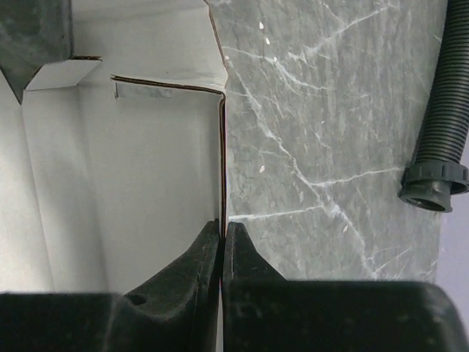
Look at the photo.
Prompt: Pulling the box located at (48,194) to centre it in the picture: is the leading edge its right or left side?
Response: Right.

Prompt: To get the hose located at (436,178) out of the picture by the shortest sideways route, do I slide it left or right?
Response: Right.

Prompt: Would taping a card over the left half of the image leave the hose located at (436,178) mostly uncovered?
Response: Yes.

